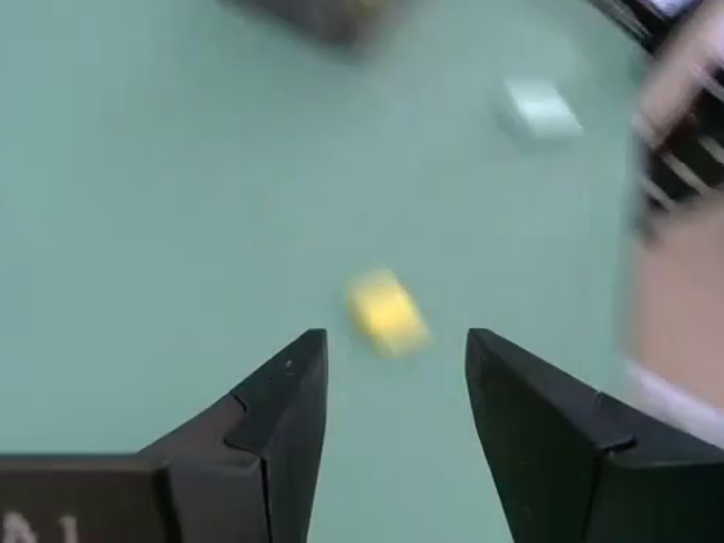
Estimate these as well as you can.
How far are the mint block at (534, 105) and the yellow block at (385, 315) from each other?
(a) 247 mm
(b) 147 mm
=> a
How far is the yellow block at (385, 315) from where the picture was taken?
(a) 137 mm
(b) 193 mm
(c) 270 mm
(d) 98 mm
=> c
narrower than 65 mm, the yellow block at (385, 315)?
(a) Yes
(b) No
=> a
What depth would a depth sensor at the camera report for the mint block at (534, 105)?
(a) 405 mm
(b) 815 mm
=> a
